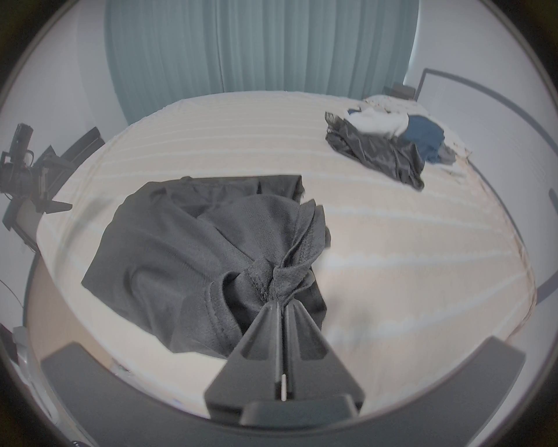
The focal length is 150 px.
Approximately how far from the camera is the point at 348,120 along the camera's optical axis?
289mm

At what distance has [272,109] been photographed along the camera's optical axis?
19.98 inches

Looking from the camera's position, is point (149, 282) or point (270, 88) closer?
point (149, 282)

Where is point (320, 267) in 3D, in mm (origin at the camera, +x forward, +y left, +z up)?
(152, -44, -46)

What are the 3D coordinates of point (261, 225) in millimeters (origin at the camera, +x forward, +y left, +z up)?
(151, 17, -2)

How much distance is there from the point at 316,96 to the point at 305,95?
7.5cm

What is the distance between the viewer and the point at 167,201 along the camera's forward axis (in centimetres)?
17.7

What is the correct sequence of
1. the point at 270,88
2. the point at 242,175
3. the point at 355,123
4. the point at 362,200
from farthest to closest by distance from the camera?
the point at 270,88, the point at 355,123, the point at 242,175, the point at 362,200

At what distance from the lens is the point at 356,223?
187 mm

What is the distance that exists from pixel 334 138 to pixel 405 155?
0.510 feet

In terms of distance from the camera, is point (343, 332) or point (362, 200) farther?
point (362, 200)

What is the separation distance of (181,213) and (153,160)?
27.8 cm

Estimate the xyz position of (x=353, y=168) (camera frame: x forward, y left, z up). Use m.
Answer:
(0.262, -0.143, 0.106)

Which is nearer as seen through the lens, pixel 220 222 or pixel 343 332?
pixel 343 332

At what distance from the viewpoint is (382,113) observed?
273mm

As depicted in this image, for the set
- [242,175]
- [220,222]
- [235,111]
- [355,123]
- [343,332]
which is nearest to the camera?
[343,332]

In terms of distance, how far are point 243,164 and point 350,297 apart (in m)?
0.261

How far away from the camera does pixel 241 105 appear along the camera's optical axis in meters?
0.566

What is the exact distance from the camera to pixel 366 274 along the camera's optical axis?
0.146 metres

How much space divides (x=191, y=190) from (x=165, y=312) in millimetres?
157

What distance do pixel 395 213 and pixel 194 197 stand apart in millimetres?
298

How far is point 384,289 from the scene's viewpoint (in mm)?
134

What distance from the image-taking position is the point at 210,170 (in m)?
0.254
